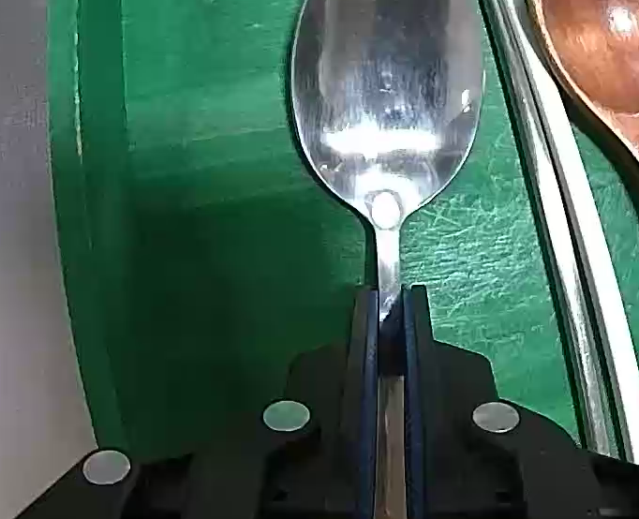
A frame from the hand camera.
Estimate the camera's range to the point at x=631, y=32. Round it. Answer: 12 centimetres
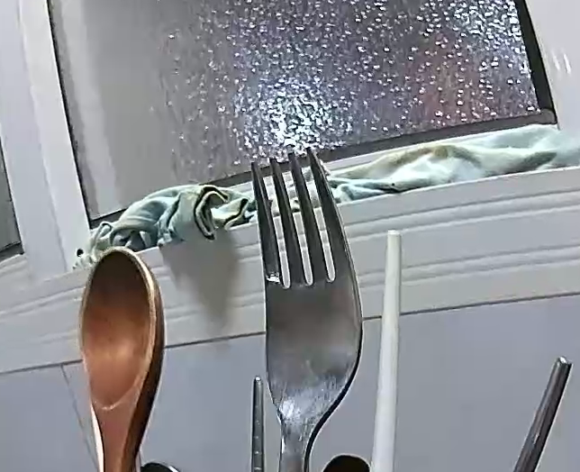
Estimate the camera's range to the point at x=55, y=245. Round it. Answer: 39 centimetres
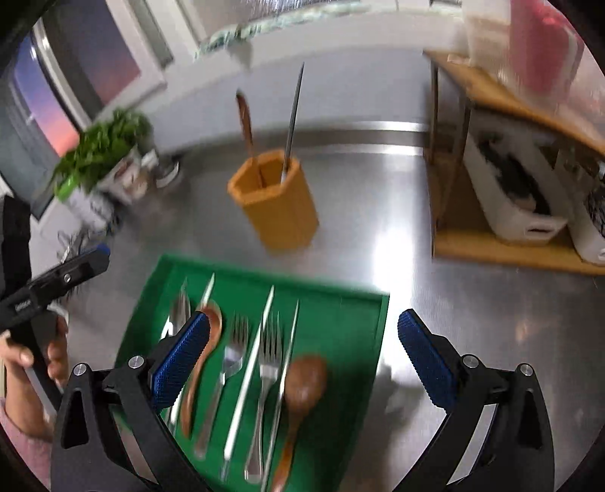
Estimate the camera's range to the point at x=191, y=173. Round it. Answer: 52 centimetres
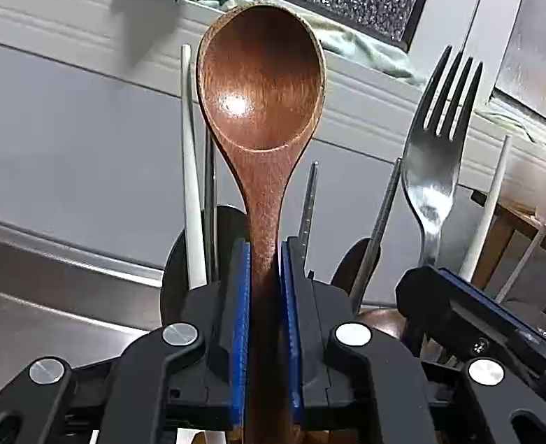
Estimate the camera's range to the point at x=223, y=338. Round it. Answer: 8 centimetres
